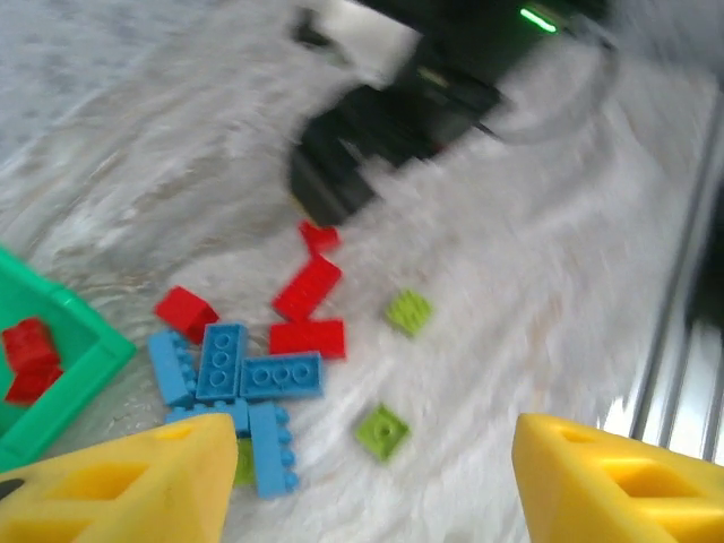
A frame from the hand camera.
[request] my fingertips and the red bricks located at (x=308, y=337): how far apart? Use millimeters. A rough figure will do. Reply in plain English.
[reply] Straight-line range from the fingertips to the red bricks located at (x=308, y=337): 285mm.
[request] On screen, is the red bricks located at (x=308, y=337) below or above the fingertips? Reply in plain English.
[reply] The red bricks located at (x=308, y=337) appears above the fingertips in the image.
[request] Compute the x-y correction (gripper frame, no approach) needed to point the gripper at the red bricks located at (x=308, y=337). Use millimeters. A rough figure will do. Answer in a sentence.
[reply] The alignment correction needed for the red bricks located at (x=308, y=337) in gripper coordinates is 54mm to the left and 138mm down.
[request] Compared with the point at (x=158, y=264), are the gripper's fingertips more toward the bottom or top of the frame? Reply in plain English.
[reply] The gripper's fingertips are closer to the bottom edge than the point at (x=158, y=264).
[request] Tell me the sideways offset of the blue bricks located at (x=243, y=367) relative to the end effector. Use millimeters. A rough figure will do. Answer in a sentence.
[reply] To line the gripper up with the blue bricks located at (x=243, y=367), it needs to move 104mm to the left.
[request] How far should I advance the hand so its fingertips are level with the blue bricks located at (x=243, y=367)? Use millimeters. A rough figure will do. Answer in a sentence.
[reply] The remaining forward travel before the fingers are even with the blue bricks located at (x=243, y=367) is 220mm.
